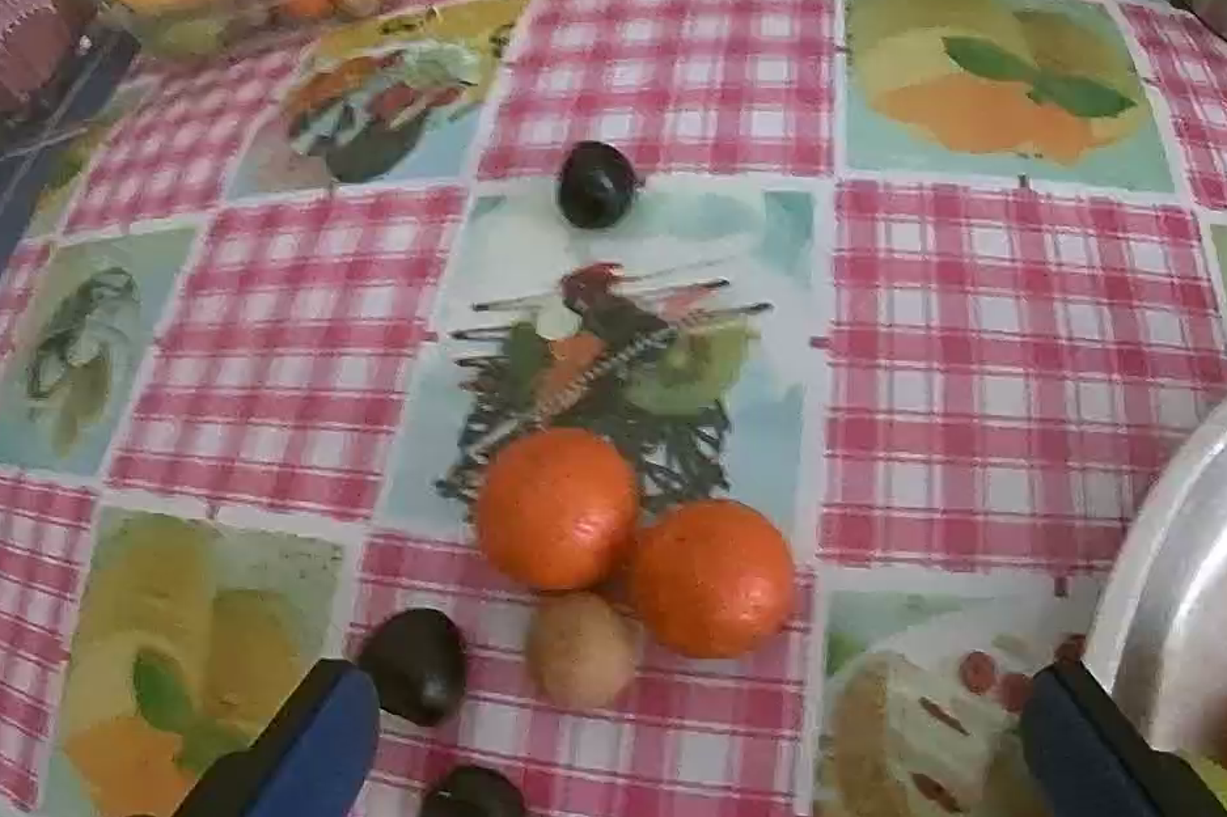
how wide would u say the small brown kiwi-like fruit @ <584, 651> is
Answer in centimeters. ~2.5 centimeters
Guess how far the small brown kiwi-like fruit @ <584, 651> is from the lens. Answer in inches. ~6.7 inches
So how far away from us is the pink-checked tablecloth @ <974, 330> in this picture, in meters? ~0.213 meters
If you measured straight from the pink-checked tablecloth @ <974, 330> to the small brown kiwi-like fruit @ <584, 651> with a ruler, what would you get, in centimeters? ~13.5 centimeters
